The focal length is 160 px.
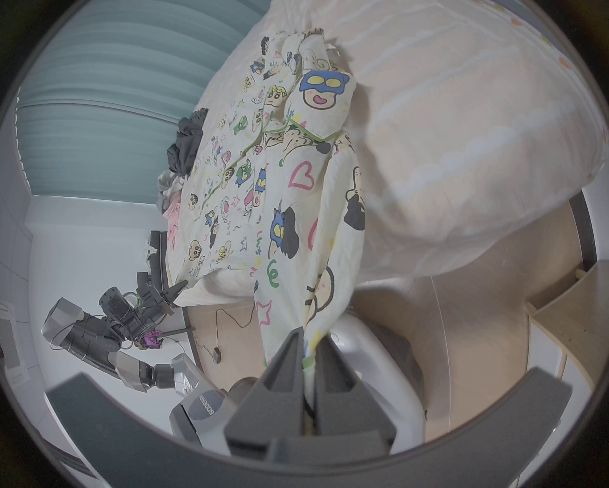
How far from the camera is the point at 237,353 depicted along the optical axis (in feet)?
3.788

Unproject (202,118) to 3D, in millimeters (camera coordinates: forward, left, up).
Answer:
(586, 489, 604)

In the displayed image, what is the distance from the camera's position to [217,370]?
4.851 ft

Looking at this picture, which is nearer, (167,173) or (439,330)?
(439,330)

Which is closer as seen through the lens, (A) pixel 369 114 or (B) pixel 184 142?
(A) pixel 369 114

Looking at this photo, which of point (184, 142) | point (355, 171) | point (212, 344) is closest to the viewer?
point (355, 171)

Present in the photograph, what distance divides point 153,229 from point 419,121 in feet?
10.061

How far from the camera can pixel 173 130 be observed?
1204mm

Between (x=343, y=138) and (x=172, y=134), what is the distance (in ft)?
6.985

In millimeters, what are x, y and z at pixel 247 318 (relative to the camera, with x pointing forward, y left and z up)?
(1056, 395, -520)

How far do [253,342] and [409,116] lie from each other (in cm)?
128.5

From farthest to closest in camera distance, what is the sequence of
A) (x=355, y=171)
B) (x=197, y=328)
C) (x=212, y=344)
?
(x=197, y=328)
(x=212, y=344)
(x=355, y=171)

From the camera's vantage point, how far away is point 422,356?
0.393m

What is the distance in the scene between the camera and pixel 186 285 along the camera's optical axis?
0.351 meters

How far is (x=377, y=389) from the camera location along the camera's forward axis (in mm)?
265

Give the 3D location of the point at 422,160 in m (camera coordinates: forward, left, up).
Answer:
(0.109, -0.098, 0.069)

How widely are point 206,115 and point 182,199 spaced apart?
43.1cm

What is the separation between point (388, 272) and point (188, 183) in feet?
2.660

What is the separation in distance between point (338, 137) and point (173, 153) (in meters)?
0.881

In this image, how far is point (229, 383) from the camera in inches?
50.64

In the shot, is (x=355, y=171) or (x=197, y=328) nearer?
(x=355, y=171)

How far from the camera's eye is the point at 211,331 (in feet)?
4.972

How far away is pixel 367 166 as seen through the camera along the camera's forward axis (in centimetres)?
13.9
